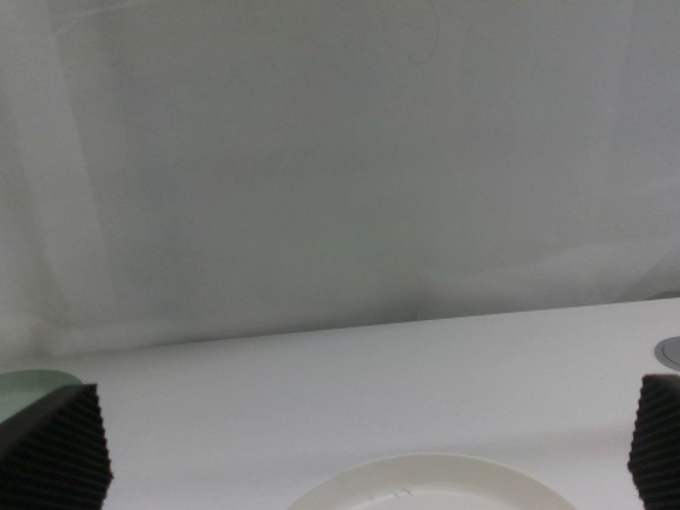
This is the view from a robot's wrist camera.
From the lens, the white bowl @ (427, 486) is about thirty-nine centimetres away.
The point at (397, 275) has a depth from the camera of sixty-three centimetres.
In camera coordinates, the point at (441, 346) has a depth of fifty-seven centimetres.
